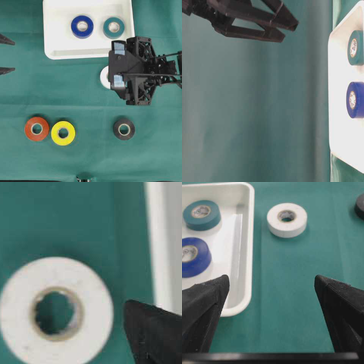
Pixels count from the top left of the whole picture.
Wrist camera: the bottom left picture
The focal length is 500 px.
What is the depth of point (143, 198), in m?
0.344
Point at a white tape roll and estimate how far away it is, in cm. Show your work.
Location: (55, 313)
Edges: (14, 273), (95, 354)
Size in pixels = √((95 − 14)² + (354 − 273)²) = 115 px
True size ≈ 7.5 cm
Distance from the camera = focal length × true size / size in pixels = 500 × 7.5 / 115 = 32.6 cm
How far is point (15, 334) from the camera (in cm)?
32.3
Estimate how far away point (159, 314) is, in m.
0.134
